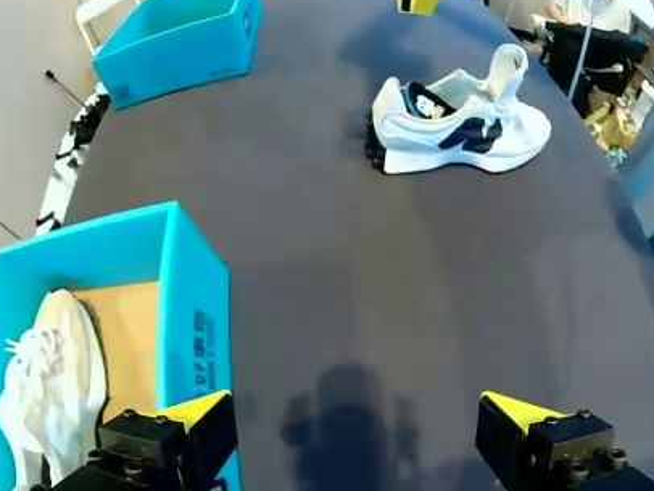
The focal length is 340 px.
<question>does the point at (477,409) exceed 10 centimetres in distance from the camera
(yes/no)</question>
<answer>yes</answer>
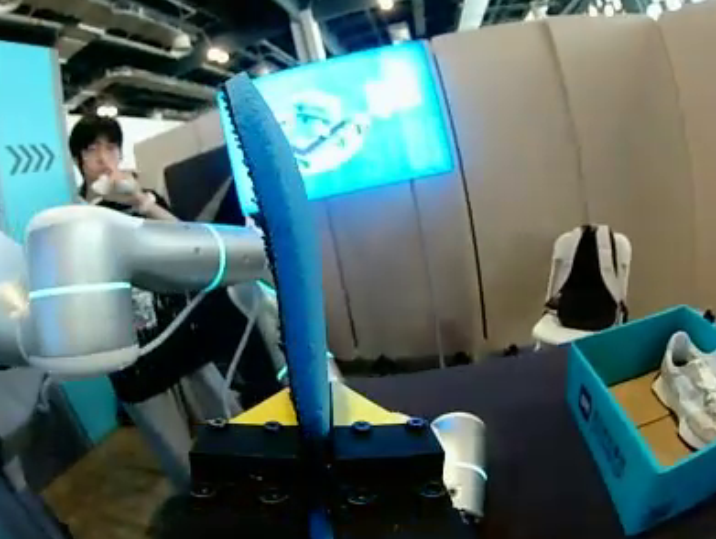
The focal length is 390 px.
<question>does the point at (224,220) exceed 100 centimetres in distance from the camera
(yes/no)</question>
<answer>yes</answer>
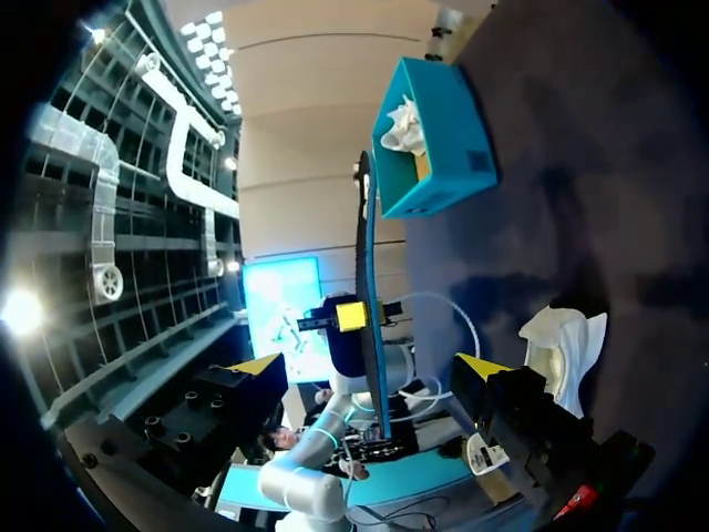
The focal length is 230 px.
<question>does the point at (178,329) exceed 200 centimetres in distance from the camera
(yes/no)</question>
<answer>yes</answer>
